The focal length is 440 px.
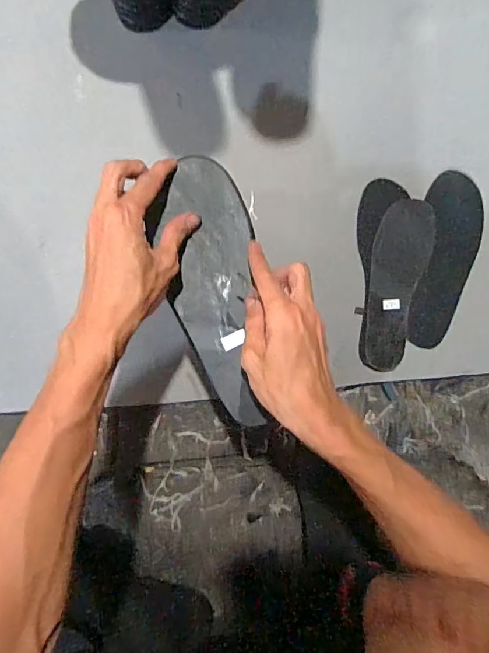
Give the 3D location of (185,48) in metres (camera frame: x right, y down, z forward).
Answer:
(-0.075, -0.348, 0.559)

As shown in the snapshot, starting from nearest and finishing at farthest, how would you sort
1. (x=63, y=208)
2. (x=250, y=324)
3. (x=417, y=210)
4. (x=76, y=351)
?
(x=76, y=351), (x=250, y=324), (x=63, y=208), (x=417, y=210)

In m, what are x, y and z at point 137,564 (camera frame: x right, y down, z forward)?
(-0.136, 0.302, 0.559)

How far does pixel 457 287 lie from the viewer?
612mm

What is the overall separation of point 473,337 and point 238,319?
0.38 m

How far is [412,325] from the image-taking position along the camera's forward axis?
1.953 ft

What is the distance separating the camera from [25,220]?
0.54 meters

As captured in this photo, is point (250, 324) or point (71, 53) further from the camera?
point (71, 53)

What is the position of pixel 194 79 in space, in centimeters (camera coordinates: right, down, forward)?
(-6.2, -31.2, 56.1)

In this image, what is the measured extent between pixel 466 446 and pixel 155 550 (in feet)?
1.46

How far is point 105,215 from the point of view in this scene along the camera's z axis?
0.36 m

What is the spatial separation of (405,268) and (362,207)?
0.10 meters

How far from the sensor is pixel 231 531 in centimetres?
57.9

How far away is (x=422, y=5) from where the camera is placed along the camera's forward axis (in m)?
0.58

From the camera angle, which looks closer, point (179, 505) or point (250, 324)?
point (250, 324)

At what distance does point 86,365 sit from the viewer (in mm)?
341

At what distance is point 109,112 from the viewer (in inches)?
21.63

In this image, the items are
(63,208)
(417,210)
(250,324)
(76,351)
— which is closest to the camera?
(76,351)

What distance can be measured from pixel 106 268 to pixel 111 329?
0.05m

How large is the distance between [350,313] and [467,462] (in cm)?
26.7

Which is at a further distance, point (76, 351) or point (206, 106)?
point (206, 106)

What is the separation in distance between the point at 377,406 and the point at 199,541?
0.30 meters

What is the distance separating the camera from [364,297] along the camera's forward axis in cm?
58.4
